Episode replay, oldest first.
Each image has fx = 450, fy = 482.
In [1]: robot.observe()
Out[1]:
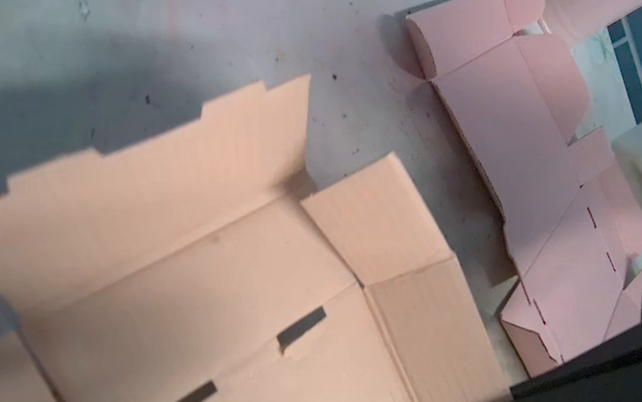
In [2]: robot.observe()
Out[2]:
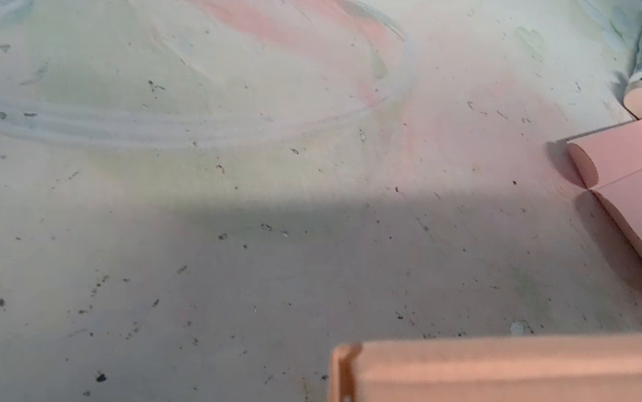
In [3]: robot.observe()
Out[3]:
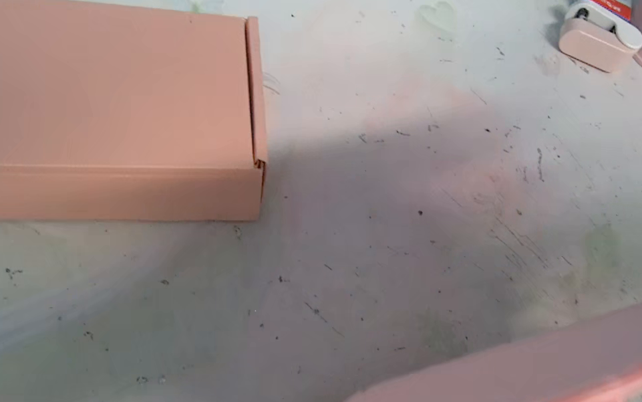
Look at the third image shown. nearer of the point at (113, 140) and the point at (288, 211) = The point at (113, 140).
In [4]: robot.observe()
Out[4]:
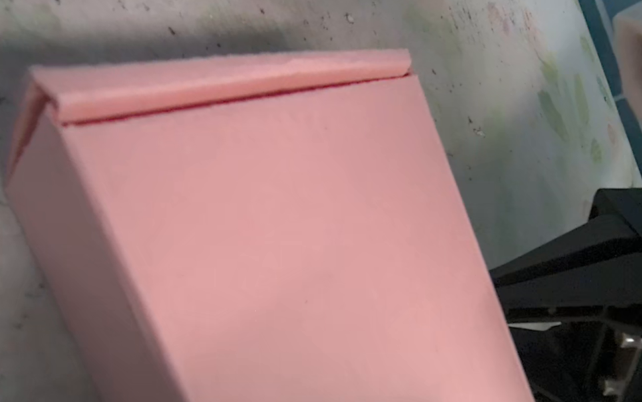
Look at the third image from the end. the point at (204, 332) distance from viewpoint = 17.9 centimeters.
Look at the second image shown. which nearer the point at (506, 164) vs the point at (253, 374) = The point at (253, 374).
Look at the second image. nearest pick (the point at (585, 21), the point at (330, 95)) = The point at (330, 95).
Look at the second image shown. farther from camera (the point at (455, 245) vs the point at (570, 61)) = The point at (570, 61).
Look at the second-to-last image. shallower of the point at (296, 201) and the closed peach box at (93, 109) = The closed peach box at (93, 109).
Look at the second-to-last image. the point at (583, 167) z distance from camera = 34.4 centimeters.
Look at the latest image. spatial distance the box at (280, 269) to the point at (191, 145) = 2.7 centimeters.
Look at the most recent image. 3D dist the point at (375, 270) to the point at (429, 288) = 2.1 centimeters.
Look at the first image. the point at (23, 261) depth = 12.2 centimeters.
